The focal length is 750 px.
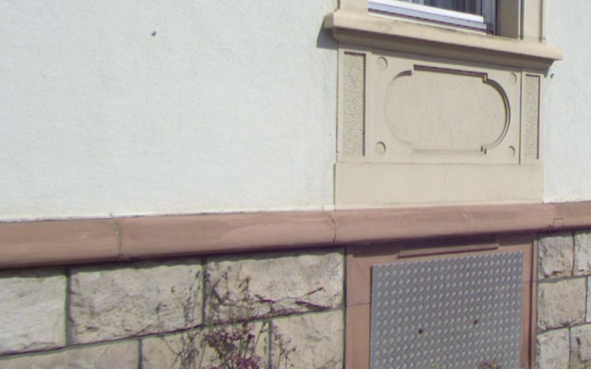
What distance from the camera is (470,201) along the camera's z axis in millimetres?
3745

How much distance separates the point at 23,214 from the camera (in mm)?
2722

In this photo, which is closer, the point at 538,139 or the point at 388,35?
the point at 388,35

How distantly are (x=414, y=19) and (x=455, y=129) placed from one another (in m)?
0.60

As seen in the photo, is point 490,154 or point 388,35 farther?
point 490,154

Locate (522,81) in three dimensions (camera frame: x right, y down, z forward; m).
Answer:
(1.23, -0.54, 3.93)

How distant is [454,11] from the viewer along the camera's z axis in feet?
14.4

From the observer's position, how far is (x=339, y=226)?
10.5ft

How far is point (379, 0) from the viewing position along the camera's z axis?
3.74 m

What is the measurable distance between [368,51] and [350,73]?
5.7 inches

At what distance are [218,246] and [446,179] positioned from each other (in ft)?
4.21

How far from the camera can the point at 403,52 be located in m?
3.53

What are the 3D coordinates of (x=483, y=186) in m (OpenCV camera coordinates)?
(0.98, 0.01, 3.81)

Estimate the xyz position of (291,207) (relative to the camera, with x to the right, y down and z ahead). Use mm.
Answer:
(-5, 93, 3245)

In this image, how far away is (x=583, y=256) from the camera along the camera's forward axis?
13.6 ft

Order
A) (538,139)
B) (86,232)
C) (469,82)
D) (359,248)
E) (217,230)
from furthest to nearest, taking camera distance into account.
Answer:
(538,139) > (469,82) > (359,248) > (217,230) > (86,232)

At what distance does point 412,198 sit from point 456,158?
13.8 inches

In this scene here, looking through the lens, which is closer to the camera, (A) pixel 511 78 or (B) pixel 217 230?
(B) pixel 217 230

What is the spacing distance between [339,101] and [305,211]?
1.66 feet

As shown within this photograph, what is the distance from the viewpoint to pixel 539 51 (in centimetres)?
389

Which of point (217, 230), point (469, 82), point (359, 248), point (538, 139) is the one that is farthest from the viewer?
point (538, 139)

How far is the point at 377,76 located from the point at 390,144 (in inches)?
12.3

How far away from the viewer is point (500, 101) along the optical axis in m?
3.89
